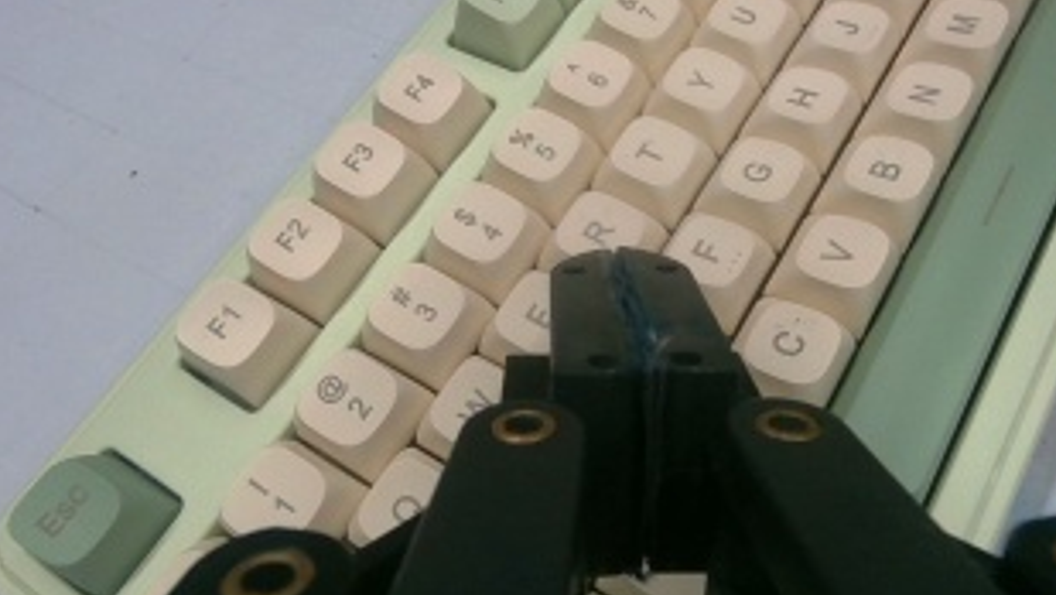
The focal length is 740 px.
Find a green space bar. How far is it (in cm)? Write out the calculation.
Pixel: (934, 336)
Opposite edges: (945, 188), (1042, 232)
Span in pixels = sqrt((1042 - 945)^2 + (232 - 188)^2) = 107 px
True span ≈ 1.7 cm
Depth = focal length * true span / span in pixels = 740 * 1.7 / 107 = 11.8 cm
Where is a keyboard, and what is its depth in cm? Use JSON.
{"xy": [849, 124], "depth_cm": 13.7}
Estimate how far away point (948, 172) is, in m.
0.134
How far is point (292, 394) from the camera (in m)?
0.128
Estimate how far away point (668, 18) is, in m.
0.146
